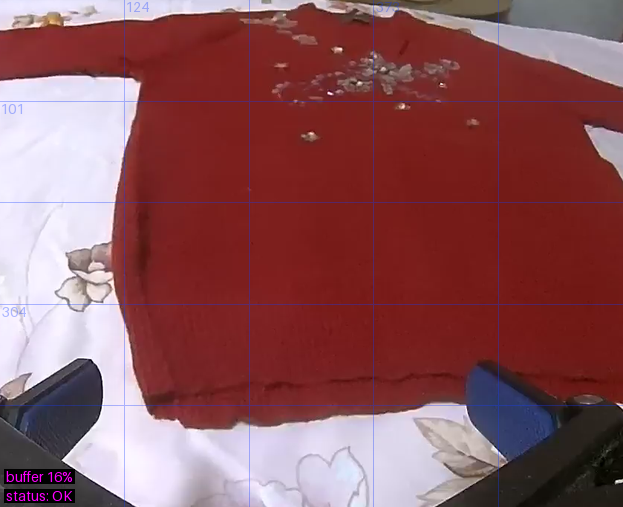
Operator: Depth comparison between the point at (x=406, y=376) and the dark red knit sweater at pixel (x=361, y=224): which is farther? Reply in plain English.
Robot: I think the dark red knit sweater at pixel (x=361, y=224).
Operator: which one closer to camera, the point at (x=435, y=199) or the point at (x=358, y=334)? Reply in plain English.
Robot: That would be the point at (x=358, y=334).
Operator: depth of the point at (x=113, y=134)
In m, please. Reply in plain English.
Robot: I'd estimate 0.401 m.
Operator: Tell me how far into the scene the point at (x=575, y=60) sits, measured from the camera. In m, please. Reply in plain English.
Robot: The point at (x=575, y=60) sits about 0.664 m away.
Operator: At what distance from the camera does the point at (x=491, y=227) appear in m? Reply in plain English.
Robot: Approximately 0.366 m.
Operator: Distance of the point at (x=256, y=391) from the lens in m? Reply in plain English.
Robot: Somewhere near 0.250 m.
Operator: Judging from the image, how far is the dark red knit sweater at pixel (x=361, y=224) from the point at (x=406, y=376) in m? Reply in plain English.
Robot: Around 0.114 m, point to point.
